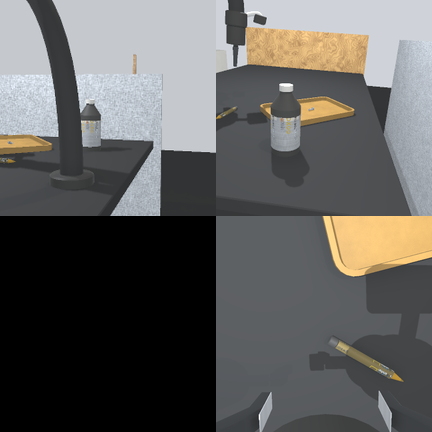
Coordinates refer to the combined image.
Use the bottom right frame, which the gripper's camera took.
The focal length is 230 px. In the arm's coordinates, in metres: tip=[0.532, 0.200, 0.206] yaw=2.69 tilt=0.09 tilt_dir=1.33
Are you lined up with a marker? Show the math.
Marker: at (362, 358)
Spot straight below the gripper: (322, 334)
Offset right in the picture ≈ 0.052 m
Offset up in the picture ≈ -0.029 m
Picture right, in the arm's axes = (cos(yaw), sin(yaw)) = (cos(2.69), sin(2.69)) = (-0.900, 0.436)
Picture up, in the arm's axes = (-sin(yaw), cos(yaw)) = (-0.436, -0.900)
Move = offset right * picture right + offset up * picture up = 0.052 * (-0.900, 0.436) + (-0.029) * (-0.436, -0.900) = (-0.034, 0.049) m
Target = tip + move = (0.532, 0.200) + (-0.034, 0.049) = (0.498, 0.249) m
Distance to move = sqrt((-0.034)^2 + 0.049^2) = 0.060 m
Lined up (within 0.02 m)? 0.060 >= 0.02, so no
